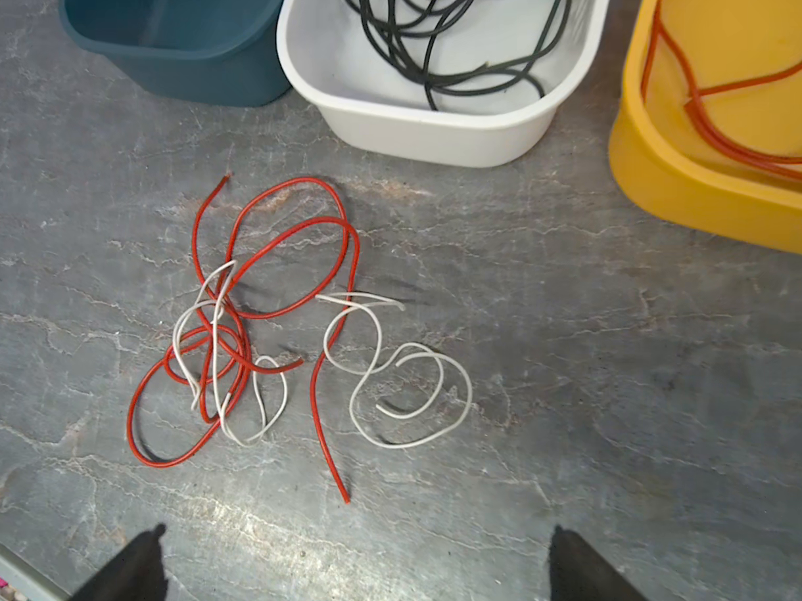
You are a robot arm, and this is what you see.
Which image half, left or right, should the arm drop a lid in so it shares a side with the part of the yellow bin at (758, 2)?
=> Right
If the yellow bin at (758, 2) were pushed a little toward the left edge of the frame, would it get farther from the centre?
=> No
